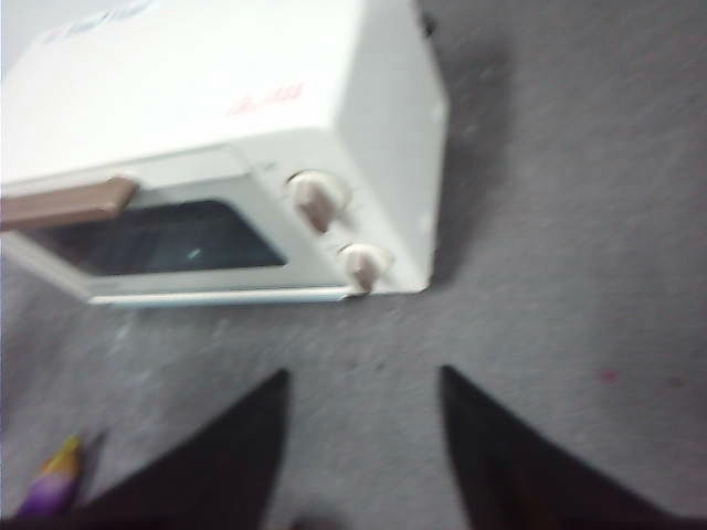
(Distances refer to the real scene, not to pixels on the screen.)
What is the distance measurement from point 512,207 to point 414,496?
23.9 centimetres

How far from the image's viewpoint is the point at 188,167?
0.29 meters

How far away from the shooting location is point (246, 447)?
0.09 m

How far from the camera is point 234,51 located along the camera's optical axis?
0.31 meters

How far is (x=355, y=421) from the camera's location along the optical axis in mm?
369

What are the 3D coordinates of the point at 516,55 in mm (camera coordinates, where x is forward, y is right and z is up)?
(518, 159, 215)

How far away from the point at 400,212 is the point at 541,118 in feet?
0.73

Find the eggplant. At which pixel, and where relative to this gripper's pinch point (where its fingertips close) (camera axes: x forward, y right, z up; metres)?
(55, 481), offset (0.292, -0.256, -0.153)

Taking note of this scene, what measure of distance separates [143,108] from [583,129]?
352 millimetres

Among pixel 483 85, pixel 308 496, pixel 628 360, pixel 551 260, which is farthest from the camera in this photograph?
pixel 483 85

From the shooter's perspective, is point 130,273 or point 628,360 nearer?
point 628,360

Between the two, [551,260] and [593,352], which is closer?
[593,352]

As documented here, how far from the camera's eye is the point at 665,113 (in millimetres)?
413

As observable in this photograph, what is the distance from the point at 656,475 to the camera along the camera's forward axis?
0.28 metres

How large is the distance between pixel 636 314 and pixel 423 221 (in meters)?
0.16

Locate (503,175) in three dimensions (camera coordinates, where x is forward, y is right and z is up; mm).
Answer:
(441, 124, 78)

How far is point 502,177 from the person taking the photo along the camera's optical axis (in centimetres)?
44.0

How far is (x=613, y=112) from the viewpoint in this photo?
17.07 inches
